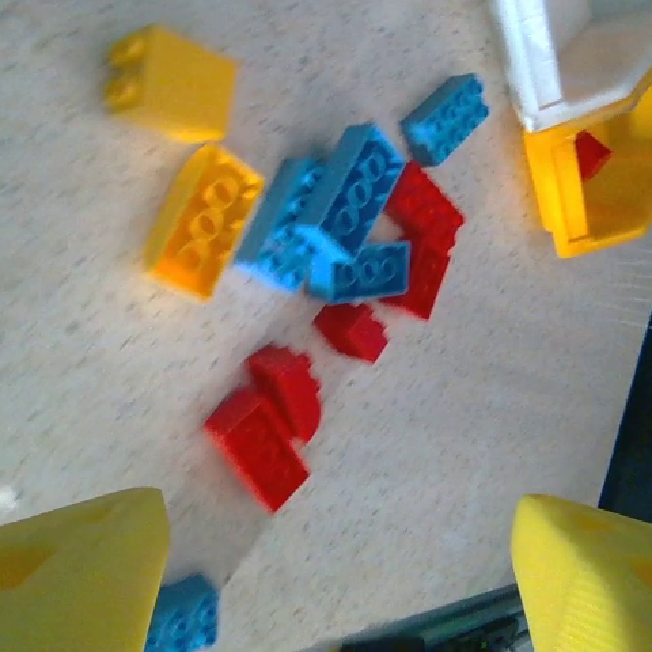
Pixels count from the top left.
If a background remover erased everything farther away than the nearer of the blue brick at (438,125) and the yellow brick at (170,84), would the blue brick at (438,125) survive?
Answer:
No.
Is the blue brick at (438,125)'s pixel column index in the image lower than the yellow brick at (170,84)'s?
Answer:
No.
Splitting the picture with one vertical line so the yellow brick at (170,84) and the blue brick at (438,125) land on different sides, which side gets the yellow brick at (170,84): left or right?
Answer:
Left.
Suppose a depth sensor's output is colored so far things are bright and near things are dark. Which of the blue brick at (438,125) or the yellow brick at (170,84) shows up darker?
Answer:
The yellow brick.
